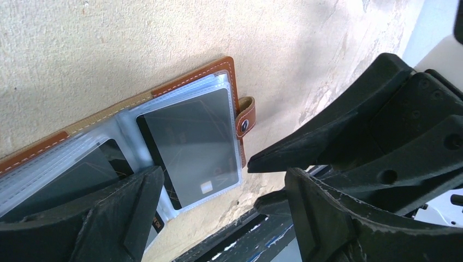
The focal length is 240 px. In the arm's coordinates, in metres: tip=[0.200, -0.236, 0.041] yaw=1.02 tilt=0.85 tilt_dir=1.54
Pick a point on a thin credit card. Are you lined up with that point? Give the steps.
Thin credit card: at (187, 129)
Spot straight below the gripper: (201, 158)
Error right in the picture ≈ -0.009 m
Error up in the picture ≈ 0.025 m
Picture right, in the arm's axes = (cos(yaw), sin(yaw)) = (cos(1.02), sin(1.02)) = (0.523, 0.852)
Picture up, in the arm's axes = (-sin(yaw), cos(yaw)) = (-0.852, 0.523)
Move = error right × picture right + error up × picture up = -0.009 × (0.523, 0.852) + 0.025 × (-0.852, 0.523) = (-0.026, 0.005) m
New position = tip + move = (0.200, -0.236) + (-0.026, 0.005) = (0.174, -0.231) m
Length of the move = √((-0.026)² + 0.005²) = 0.026 m
Lined up (within 0.02 m)? 0.026 ≥ 0.02, so no
